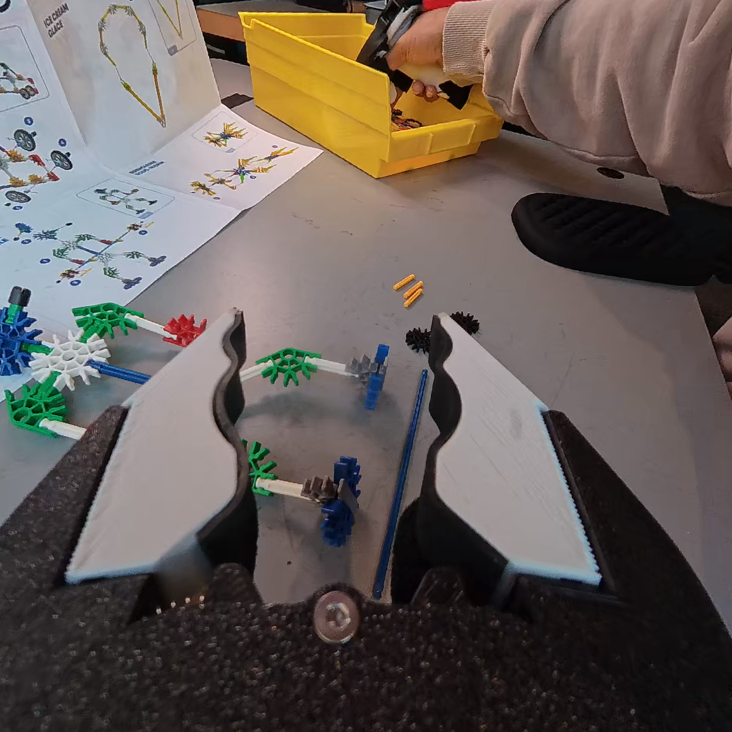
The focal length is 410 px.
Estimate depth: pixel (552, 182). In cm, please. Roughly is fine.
53
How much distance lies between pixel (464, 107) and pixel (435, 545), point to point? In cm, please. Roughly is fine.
62
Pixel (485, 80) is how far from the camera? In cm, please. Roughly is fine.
43
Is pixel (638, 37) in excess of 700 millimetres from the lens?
no
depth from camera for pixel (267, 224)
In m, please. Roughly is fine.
0.37
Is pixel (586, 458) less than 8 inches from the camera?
yes
